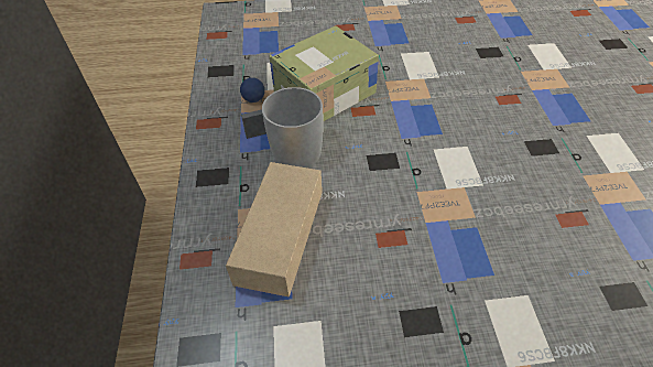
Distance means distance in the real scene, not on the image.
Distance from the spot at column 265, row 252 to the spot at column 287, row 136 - 17.5 centimeters
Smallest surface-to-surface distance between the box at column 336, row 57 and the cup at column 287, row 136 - 1.8 centimeters
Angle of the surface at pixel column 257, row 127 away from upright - 0 deg
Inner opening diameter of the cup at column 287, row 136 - 8.2 centimeters
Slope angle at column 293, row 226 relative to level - 0 deg
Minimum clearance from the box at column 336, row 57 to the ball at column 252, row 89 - 1.6 centimeters
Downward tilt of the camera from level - 51 deg
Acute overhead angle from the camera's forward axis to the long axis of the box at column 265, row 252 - 15 deg
